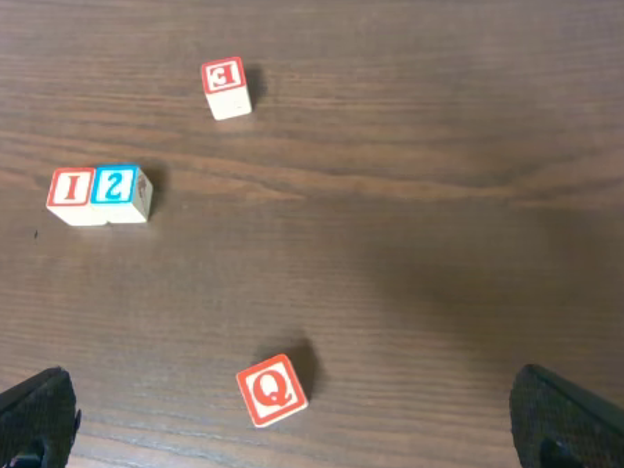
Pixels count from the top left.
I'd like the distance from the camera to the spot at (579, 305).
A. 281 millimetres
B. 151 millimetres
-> A.
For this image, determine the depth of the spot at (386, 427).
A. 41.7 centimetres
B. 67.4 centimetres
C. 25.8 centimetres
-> C.
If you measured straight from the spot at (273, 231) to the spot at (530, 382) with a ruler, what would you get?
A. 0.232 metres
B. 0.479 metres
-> A.
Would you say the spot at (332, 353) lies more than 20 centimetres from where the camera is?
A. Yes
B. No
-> A.
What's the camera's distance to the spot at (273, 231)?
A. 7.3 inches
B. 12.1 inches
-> B.
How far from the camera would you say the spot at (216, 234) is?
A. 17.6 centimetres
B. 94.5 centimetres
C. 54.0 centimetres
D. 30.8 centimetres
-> D.
